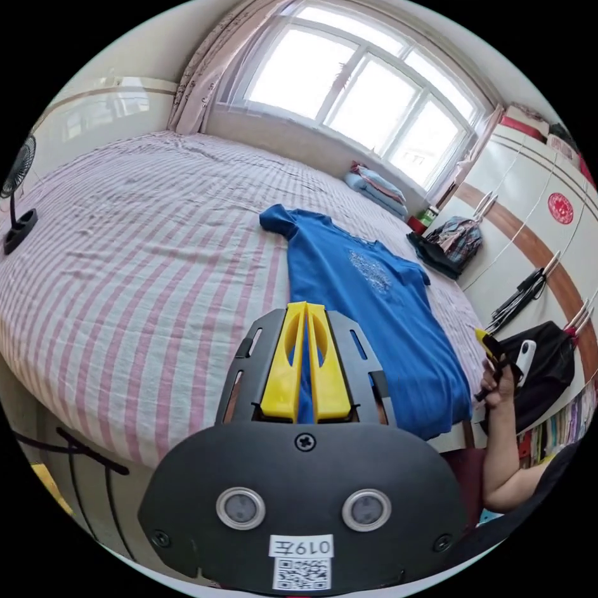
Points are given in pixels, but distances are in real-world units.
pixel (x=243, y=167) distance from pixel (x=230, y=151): 65 cm
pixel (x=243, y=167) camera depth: 106 cm
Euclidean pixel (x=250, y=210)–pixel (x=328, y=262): 39 cm
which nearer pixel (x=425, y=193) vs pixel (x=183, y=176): pixel (x=183, y=176)
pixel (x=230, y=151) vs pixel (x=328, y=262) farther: pixel (x=230, y=151)
